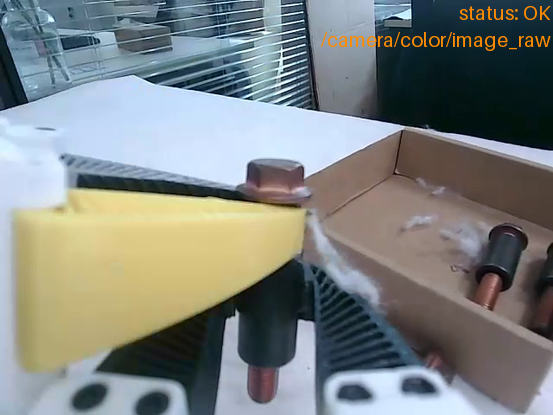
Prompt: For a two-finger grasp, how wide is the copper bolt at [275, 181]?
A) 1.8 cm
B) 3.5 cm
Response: A)

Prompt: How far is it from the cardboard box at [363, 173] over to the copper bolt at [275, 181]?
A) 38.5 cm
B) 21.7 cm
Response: B)

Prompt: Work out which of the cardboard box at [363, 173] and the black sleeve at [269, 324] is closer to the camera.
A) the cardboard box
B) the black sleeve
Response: B)

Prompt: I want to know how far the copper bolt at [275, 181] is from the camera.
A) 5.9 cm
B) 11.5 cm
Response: B)

